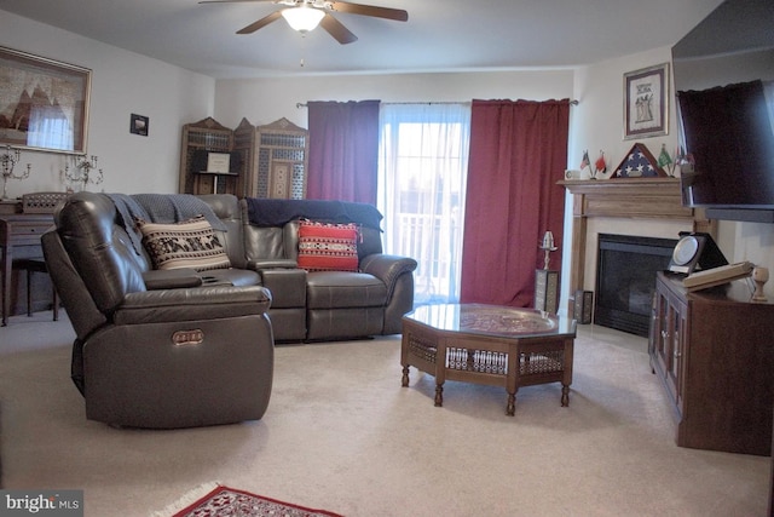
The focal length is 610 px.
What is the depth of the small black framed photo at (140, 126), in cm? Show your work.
Edge pixels: (139, 114), (139, 136)
Real size ≈ 19.2 cm
Size in pixels = 136 - 114 = 22 px
Distance from the camera = focal length × real size / size in pixels = 610 × 19.2 / 22 = 532.4 cm
